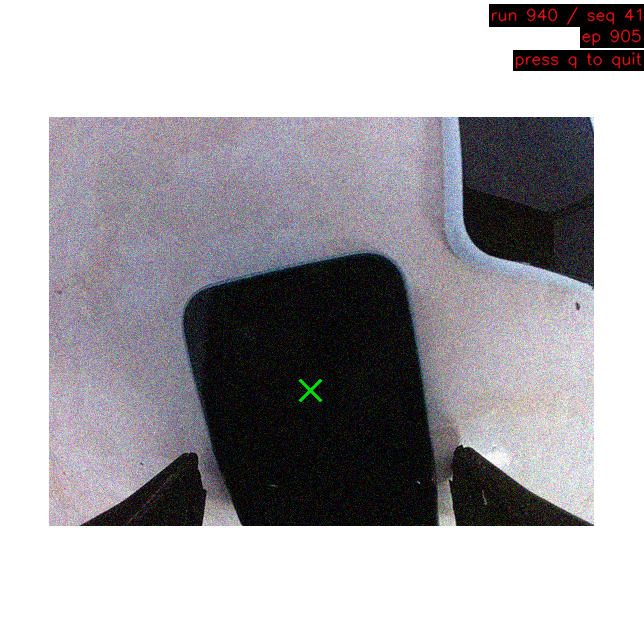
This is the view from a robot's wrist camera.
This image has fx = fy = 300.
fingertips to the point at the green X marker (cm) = 3
